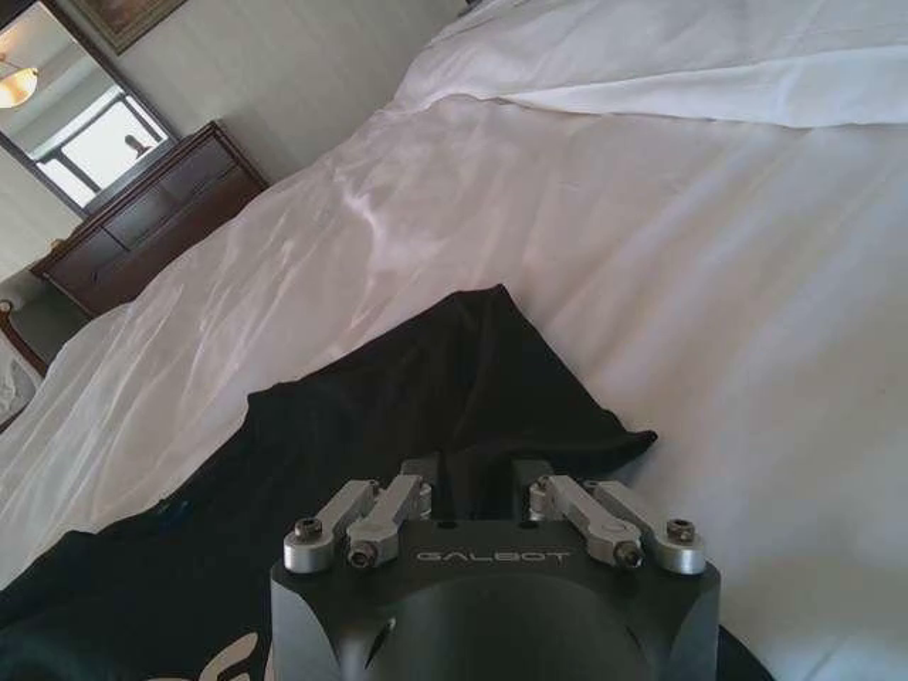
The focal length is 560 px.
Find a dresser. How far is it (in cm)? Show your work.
Pixel: (203, 180)
Edges: (66, 295), (239, 152)
Size in the image = sqrt((239 - 66)^2 + (295 - 152)^2) = 224 px
Actual size ≈ 111.2 cm
Depth = focal length * actual size / size in the image = 560 * 111.2 / 224 = 278.0 cm
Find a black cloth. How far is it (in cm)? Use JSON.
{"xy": [139, 599], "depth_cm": 32.4}
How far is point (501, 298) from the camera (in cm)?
33.6
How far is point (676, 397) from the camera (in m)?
0.230
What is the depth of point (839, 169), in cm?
25.9
